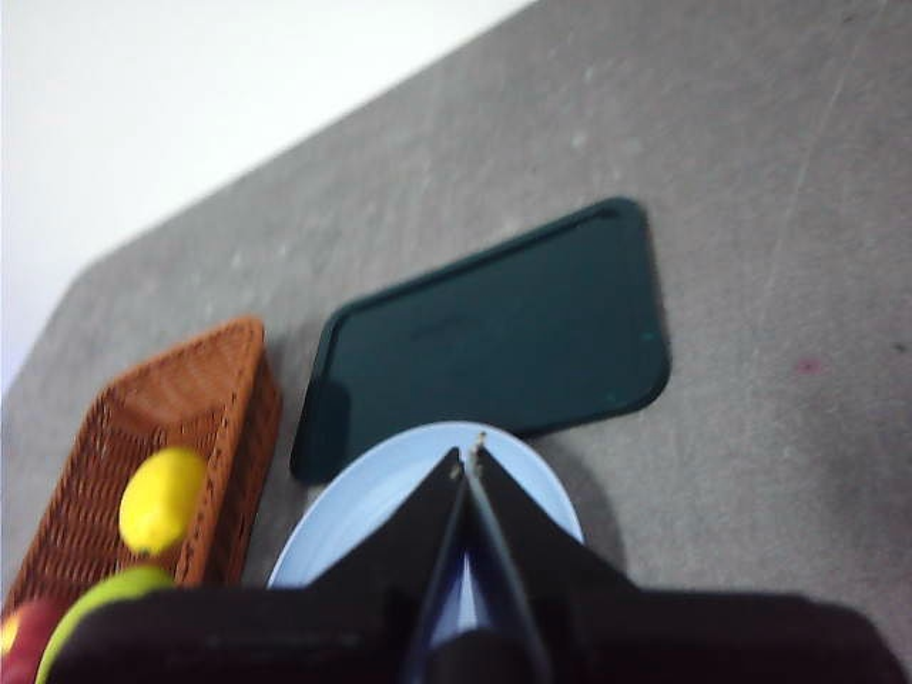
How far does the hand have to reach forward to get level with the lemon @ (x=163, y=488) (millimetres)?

About 258 millimetres.

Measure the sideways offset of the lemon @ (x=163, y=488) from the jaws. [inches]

Roughly 7.9 inches left for the lemon @ (x=163, y=488).

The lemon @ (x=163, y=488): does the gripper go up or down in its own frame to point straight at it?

Move the gripper down.

